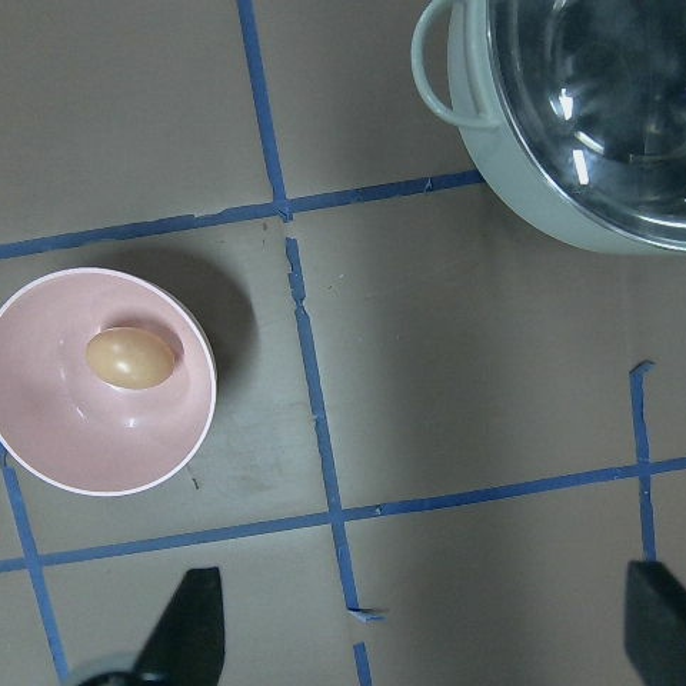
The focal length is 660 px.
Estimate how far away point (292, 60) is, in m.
0.45
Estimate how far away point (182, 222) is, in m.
0.47
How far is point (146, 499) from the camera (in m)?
0.51
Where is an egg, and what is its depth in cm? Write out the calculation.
Pixel: (127, 358)
Edges: (86, 358), (175, 358)
Size in the image = 175 − 86 = 89 px
True size ≈ 5.9 cm
Distance from the camera = focal length × true size / size in the image = 660 × 5.9 / 89 = 43.8 cm
